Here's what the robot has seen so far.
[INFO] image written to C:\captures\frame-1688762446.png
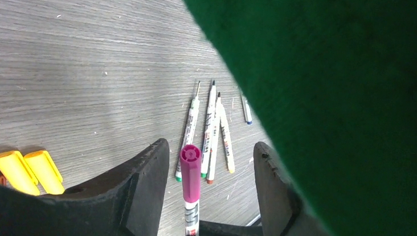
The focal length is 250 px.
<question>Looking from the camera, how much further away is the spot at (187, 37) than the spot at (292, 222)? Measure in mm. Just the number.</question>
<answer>199</answer>
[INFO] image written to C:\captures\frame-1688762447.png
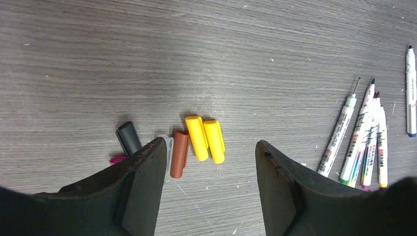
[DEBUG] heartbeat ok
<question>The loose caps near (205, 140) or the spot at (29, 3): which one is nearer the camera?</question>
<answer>spot at (29, 3)</answer>
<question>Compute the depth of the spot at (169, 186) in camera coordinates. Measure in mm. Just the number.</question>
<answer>225</answer>
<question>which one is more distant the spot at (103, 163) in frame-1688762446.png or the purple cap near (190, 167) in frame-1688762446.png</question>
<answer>spot at (103, 163) in frame-1688762446.png</answer>
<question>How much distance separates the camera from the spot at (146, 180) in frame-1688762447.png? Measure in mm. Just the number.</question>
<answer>104</answer>
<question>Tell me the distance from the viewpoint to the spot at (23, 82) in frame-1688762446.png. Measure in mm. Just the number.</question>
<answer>170</answer>
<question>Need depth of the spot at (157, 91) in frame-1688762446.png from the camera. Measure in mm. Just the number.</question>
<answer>259</answer>
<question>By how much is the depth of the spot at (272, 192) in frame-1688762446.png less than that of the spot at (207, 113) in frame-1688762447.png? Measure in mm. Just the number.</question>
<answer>120</answer>
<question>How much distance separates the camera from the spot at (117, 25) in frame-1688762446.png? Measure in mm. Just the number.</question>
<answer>210</answer>
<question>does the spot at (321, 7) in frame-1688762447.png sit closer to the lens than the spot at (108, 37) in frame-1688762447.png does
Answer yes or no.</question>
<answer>No</answer>
